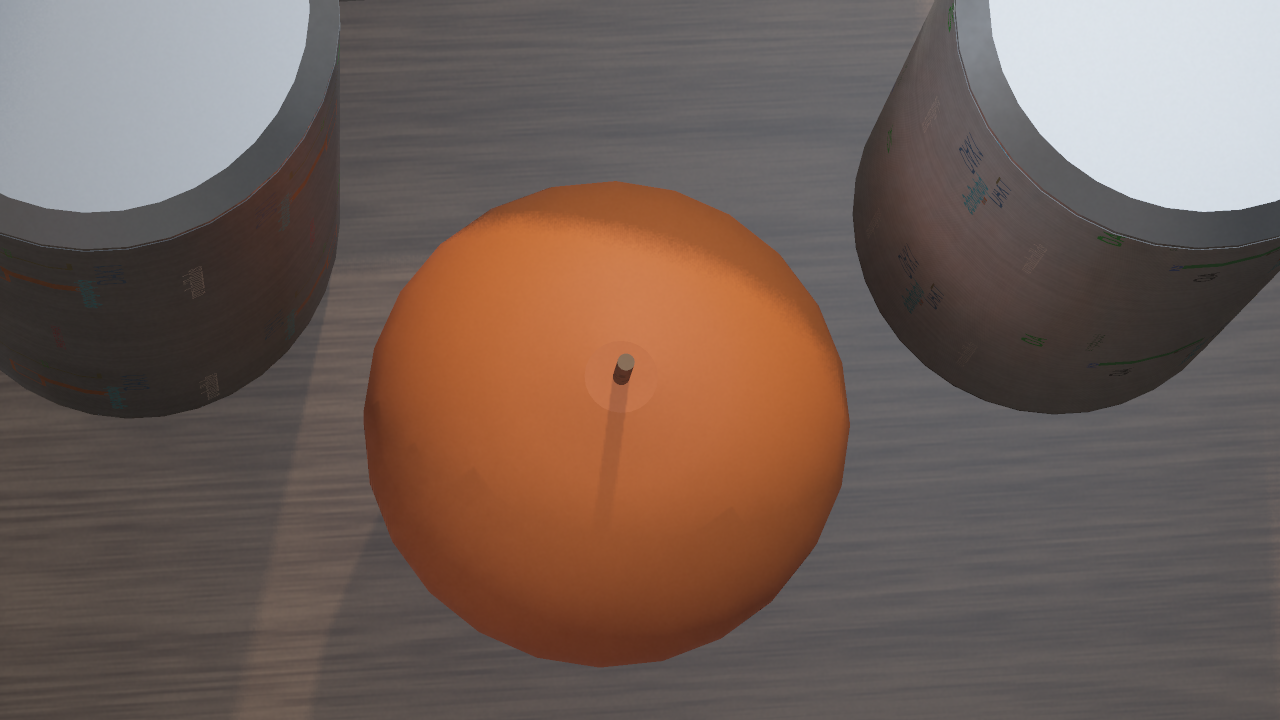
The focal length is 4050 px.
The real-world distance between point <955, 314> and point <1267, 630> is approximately 82 mm.
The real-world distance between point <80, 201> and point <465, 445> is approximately 83 mm.
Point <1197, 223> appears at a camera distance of 549 mm.
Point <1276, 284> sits 674 mm from the camera.
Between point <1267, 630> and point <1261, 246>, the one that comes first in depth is point <1261, 246>.
